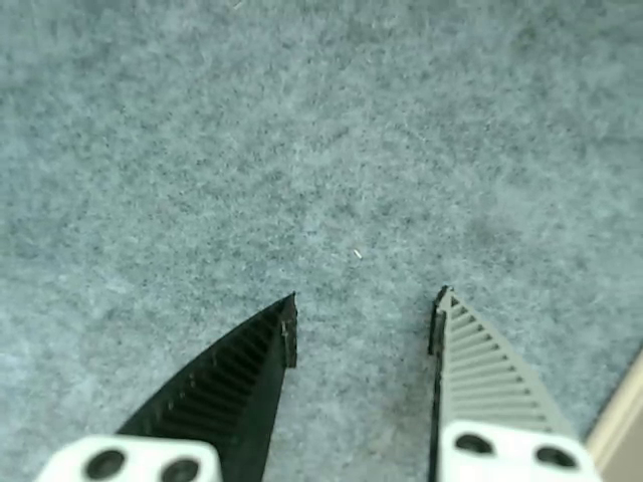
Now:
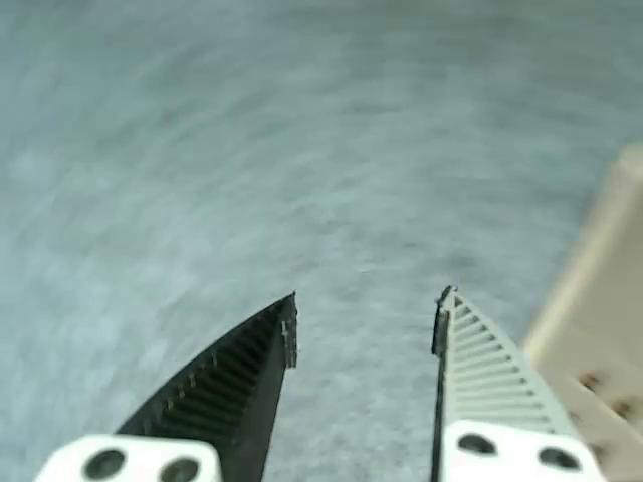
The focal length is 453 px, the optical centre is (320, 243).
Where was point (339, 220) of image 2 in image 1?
[331, 195]
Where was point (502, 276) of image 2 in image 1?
[538, 257]
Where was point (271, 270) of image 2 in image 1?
[250, 263]
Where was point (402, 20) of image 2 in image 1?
out of view
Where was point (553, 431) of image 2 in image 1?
on the gripper
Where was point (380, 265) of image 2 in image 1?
[385, 250]
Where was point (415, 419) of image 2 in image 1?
hidden
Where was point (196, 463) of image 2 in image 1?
on the gripper
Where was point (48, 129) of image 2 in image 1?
out of view
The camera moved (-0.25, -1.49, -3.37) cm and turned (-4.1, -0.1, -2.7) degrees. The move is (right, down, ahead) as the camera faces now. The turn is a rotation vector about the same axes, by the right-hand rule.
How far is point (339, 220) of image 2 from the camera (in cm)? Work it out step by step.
Match in image 1: (331, 195)
Lens distortion: small
Corrected for the turn = (331, 195) rotated by (4.1, 0.1, 2.7) degrees = (335, 163)
Parallax in y = 163 - 220 = -57 px
Pixels from centre = 163 - 243 = -80 px
Depth = (focal length * move down - pixels from centre * move ahead) / parallax = (453 * (-1.49) - (-80) * (-3.37)) / (-57) = (-674.97 - 269.6) / (-57) = -944.57 / (-57) = 16.6 cm
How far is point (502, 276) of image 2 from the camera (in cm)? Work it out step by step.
Match in image 1: (538, 257)
Lens distortion: small
Corrected for the turn = (538, 257) rotated by (4.1, 0.1, 2.7) degrees = (539, 235)
Parallax in y = 235 - 276 = -41 px
Pixels from centre = 235 - 243 = -8 px
Depth = (focal length * move down - pixels from centre * move ahead) / parallax = (453 * (-1.49) - (-8) * (-3.37)) / (-41) = (-674.97 - 26.96) / (-41) = -701.93 / (-41) = 17.1 cm
